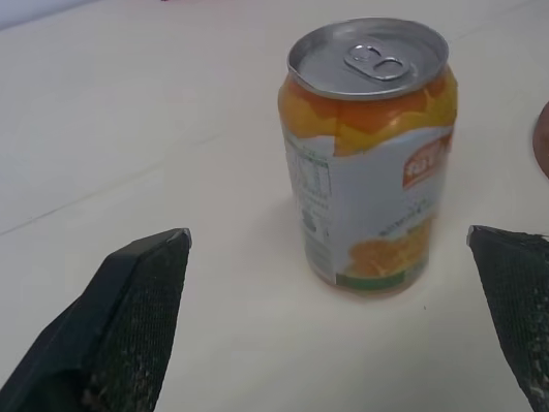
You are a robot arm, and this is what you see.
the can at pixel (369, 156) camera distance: 127 millimeters
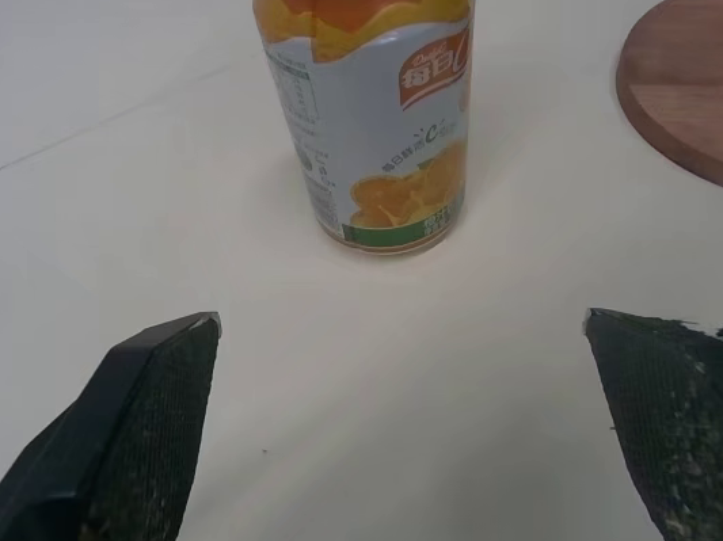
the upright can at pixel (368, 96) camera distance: 146 millimeters
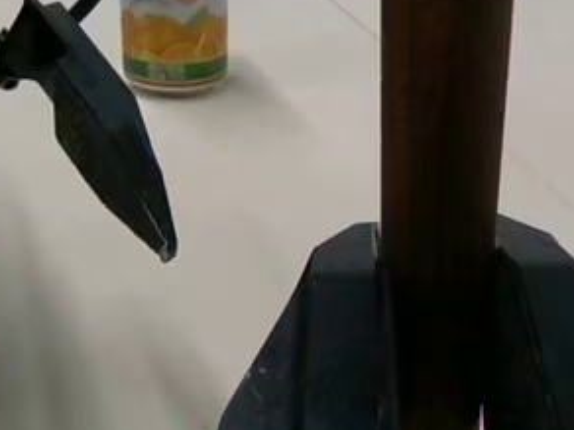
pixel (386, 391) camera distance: 65 millimeters
